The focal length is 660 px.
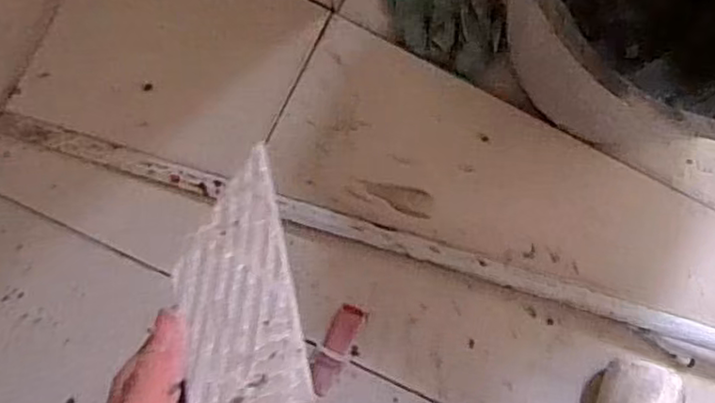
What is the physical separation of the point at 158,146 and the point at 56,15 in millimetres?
146

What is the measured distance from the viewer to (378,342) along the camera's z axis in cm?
62.0

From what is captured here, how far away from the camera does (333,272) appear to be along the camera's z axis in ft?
2.020

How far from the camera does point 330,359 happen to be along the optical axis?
612 millimetres

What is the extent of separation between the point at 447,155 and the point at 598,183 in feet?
0.507

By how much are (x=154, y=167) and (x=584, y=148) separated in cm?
41.3

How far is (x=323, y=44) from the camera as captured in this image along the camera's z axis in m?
0.649

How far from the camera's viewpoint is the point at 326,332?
613 millimetres

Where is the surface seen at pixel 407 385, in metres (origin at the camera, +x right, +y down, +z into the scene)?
(0.049, 0.177, 0.616)

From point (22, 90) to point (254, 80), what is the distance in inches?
8.09

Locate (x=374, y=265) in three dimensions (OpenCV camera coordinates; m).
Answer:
(0.018, 0.061, 0.620)

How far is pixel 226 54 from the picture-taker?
2.152 ft

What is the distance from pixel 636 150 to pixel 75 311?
0.571 m

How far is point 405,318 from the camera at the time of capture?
0.622 metres

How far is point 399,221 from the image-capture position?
63.3 centimetres

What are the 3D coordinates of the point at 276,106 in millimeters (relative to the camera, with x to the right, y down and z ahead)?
(-75, -89, 650)

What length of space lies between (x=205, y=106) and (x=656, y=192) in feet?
1.473

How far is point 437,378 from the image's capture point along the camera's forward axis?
61.6cm
